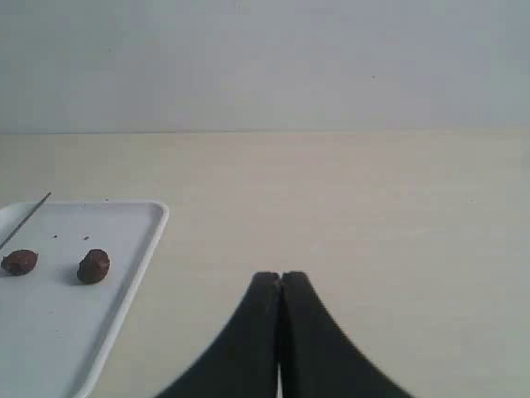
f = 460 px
Estimate how much forward motion is left before the fingertips draw even with the glossy white plastic tray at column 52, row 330.
Answer: About 0.203 m.
For alignment with the glossy white plastic tray, is a rightward move of the end effector required? Answer yes or no.
Answer: no
